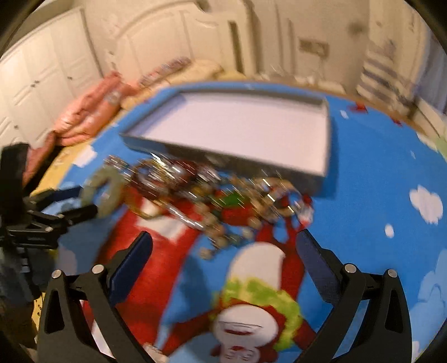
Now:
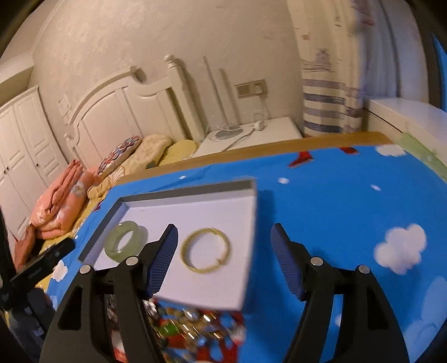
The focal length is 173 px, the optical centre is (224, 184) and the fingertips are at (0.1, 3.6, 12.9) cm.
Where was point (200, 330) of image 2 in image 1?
[267, 204]
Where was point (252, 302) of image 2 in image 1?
[321, 188]
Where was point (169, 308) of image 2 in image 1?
[234, 178]
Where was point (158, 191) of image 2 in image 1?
[227, 89]
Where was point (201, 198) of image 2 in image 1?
[272, 103]
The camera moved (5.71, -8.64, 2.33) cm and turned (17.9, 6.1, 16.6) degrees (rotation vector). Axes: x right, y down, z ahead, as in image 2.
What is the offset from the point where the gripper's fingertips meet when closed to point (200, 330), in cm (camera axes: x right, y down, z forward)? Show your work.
In image 1: (267, 204)
Lens distortion: too large to triangulate
Depth ≈ 12.2 cm
Right of the camera ≈ -2.4 cm
Down from the camera ≈ 14.2 cm
Offset = (right, down, depth) − fingertips = (-2.4, 14.2, 12.2) − (0.1, 3.6, 12.9) = (-2.5, 10.6, -0.7) cm
Between the fingers? no
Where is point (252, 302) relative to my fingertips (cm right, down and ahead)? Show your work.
In image 1: (321, 188)
Lens distortion: too large to triangulate
Depth ≈ 13.6 cm
Right of the camera ≈ 2.7 cm
Down from the camera ≈ 11.3 cm
Offset = (right, down, depth) − fingertips = (2.7, 11.3, 13.6) − (0.1, 3.6, 12.9) = (2.6, 7.7, 0.7) cm
Between the fingers? no
